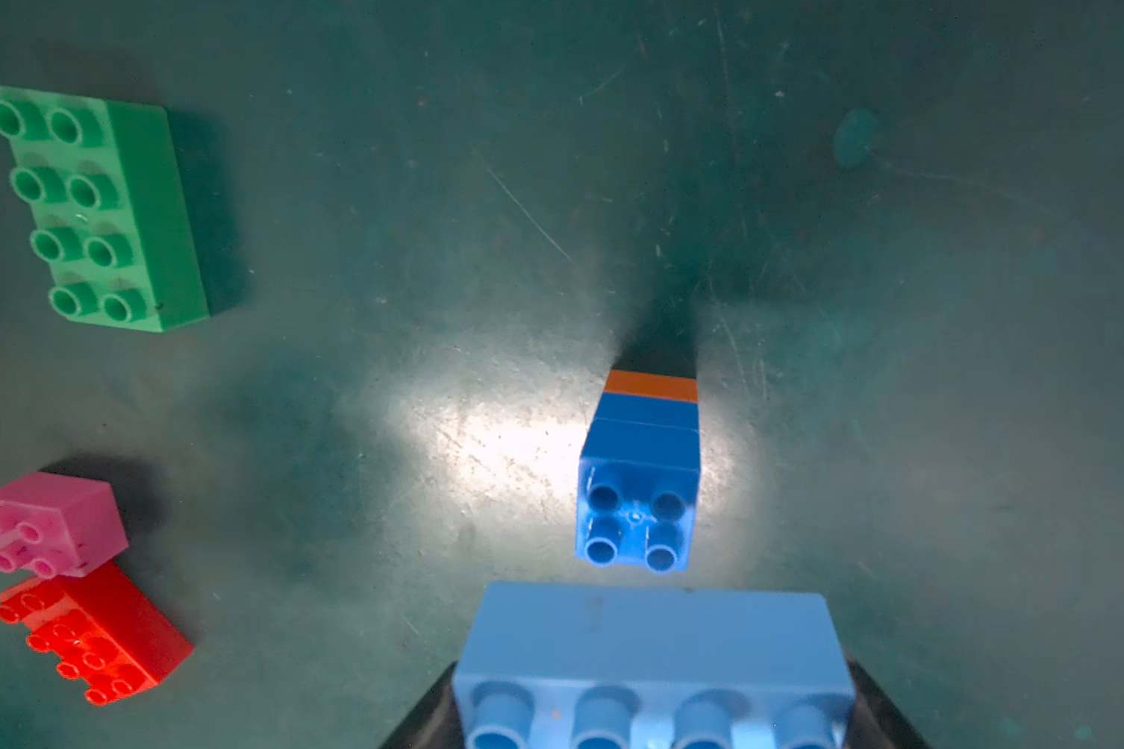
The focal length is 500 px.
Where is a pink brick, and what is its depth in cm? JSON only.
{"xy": [52, 522], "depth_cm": 19.9}
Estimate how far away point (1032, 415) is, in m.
0.181
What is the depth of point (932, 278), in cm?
16.6
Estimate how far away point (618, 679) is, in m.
0.079
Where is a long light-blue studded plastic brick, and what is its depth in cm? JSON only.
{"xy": [674, 700], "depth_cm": 8.0}
